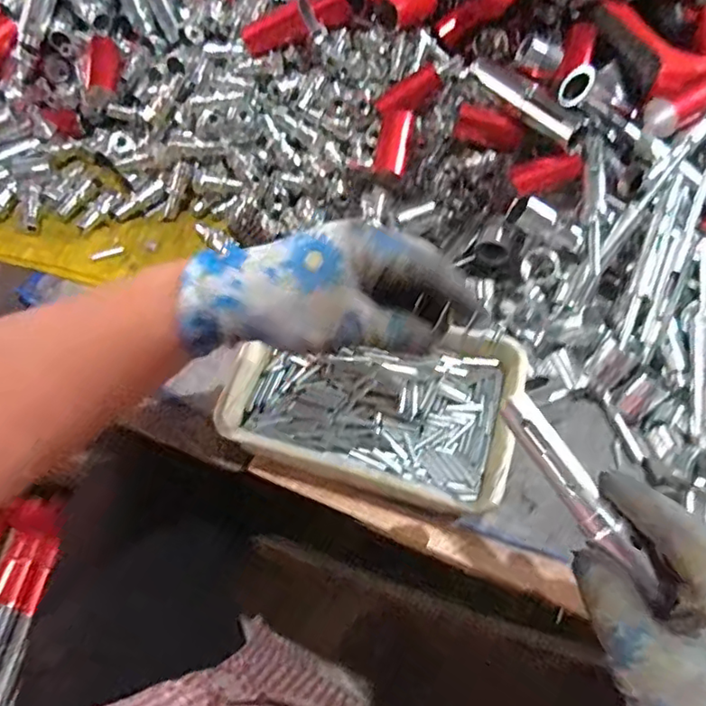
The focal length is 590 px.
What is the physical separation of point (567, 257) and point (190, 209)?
0.340 m

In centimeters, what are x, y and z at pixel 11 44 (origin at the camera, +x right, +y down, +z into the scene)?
(-33.7, -30.4, 58.0)

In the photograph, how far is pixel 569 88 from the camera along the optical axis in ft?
1.592

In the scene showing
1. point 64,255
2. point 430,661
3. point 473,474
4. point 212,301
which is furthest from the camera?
point 430,661

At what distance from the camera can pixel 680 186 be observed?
45.5cm

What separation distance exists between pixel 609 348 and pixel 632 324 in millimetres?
25

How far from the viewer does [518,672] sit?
0.816m

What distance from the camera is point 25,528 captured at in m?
0.876

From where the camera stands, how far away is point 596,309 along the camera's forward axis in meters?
0.474

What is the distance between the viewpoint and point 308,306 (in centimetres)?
29.4

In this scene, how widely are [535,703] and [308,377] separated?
62.1 cm

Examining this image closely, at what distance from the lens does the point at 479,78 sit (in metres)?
0.521

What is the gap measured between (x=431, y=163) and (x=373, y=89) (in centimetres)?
9.7

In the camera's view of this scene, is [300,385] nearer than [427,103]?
Yes

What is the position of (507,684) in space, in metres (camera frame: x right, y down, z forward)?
(0.216, 0.463, 0.822)

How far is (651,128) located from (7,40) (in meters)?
0.606

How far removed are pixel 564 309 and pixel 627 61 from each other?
231 millimetres

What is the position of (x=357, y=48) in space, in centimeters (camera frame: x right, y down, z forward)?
(0.4, -29.1, 56.2)

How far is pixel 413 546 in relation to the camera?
0.411m

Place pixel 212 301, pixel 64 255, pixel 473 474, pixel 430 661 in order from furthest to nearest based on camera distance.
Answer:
pixel 430 661 → pixel 64 255 → pixel 473 474 → pixel 212 301

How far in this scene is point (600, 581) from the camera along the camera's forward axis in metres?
0.269

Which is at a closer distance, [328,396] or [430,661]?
[328,396]
